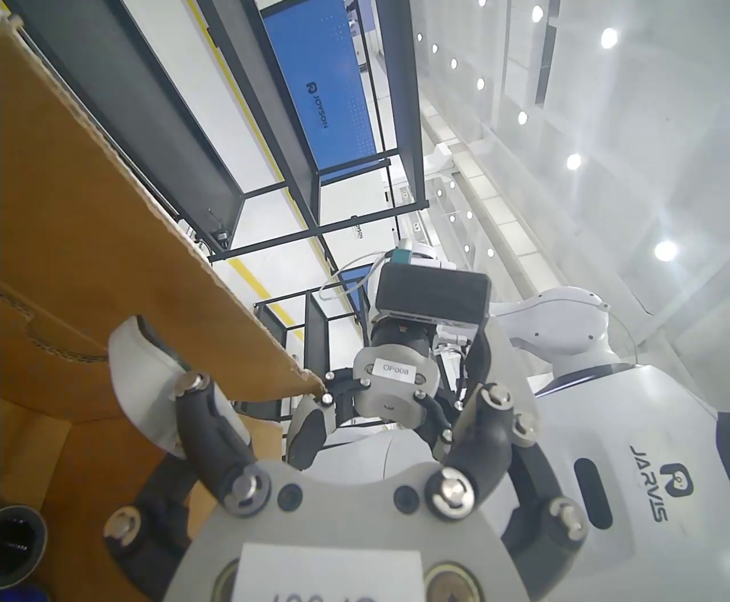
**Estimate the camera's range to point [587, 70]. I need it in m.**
The depth is 3.121m.

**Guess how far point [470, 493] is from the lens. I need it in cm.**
The depth is 5.7cm.

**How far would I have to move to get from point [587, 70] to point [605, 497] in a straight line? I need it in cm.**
They're about 513.0cm apart.

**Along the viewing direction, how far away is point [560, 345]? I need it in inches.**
It's 15.9in away.

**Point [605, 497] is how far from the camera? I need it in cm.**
Close to 25.9cm.

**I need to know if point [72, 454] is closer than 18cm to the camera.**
no

